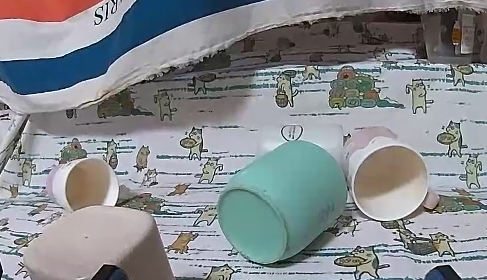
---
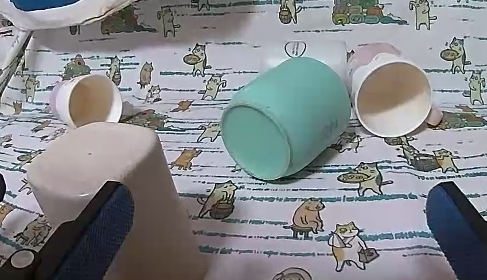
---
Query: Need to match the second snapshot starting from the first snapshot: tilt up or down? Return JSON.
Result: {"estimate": "down"}
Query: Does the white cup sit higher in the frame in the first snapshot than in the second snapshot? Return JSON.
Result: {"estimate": "no"}
